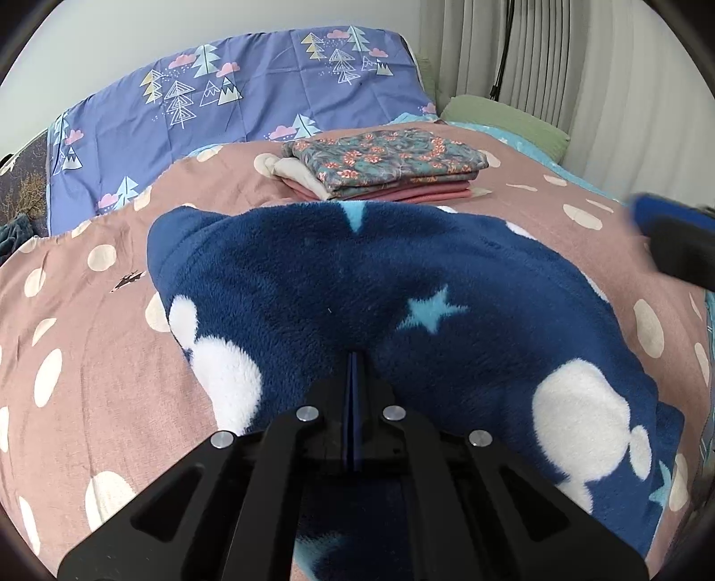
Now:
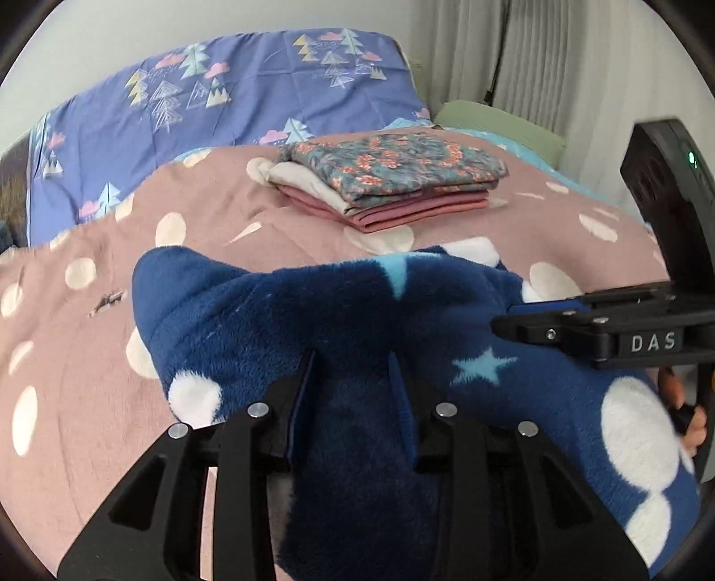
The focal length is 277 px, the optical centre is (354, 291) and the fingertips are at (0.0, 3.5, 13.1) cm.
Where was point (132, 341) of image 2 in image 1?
[150, 305]
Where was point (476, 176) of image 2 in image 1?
[452, 168]
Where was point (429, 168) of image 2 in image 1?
[407, 161]
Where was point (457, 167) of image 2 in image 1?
[435, 160]
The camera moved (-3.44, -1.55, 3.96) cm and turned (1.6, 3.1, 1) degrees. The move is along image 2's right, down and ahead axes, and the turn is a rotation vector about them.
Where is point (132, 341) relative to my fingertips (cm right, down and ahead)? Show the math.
Same point in image 1: (150, 305)
Lens distortion: too large to triangulate
Depth by eye ~ 15.6 cm
Right of the camera ~ -16.8 cm
Down from the camera ~ 3.7 cm
Offset = (right, down, depth) - fingertips = (-16.8, 3.7, 15.6) - (0.0, 3.5, 13.1) = (-16.8, 0.2, 2.5) cm
Would closing now pinch that exact spot? no
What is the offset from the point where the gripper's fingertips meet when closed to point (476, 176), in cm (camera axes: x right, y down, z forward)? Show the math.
Same point in image 1: (452, 168)
Lens distortion: too large to triangulate
Depth by eye ~ 26.1 cm
Right of the camera ~ 13.2 cm
Down from the camera ~ -12.5 cm
Offset = (right, down, depth) - fingertips = (13.2, -12.5, 26.1) - (0.0, 3.5, 13.1) = (13.2, -16.0, 13.0) cm
Would closing now pinch that exact spot? no
